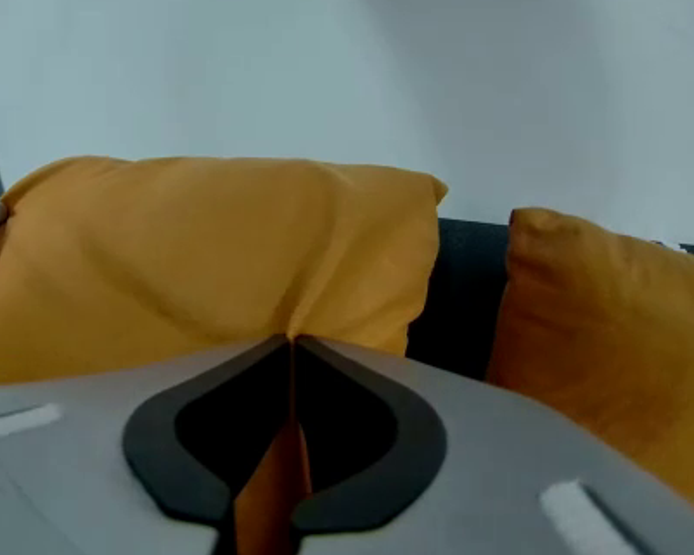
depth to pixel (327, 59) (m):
0.21
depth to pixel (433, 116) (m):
0.23
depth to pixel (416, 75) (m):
0.21
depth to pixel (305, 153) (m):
0.27
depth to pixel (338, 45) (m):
0.20
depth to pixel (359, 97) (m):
0.23
